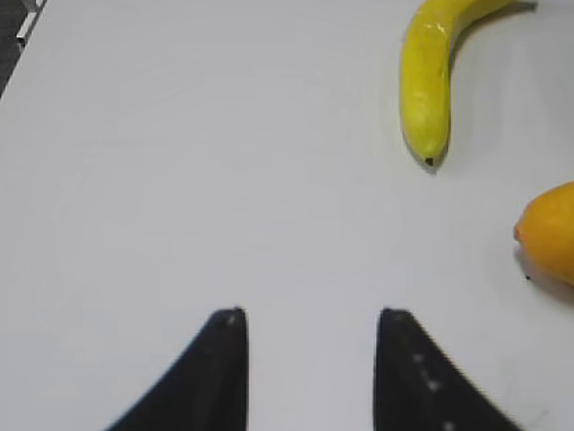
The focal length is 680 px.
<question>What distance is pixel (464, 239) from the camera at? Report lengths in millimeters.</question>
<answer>368mm</answer>
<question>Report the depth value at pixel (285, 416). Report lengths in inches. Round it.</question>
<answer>13in</answer>
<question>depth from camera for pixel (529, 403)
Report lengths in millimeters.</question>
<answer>318mm</answer>
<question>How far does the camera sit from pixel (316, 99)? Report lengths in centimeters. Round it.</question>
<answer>44cm</answer>
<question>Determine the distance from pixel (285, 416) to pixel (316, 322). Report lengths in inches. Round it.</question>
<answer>2in</answer>
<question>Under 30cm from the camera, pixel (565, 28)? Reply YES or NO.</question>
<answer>NO</answer>
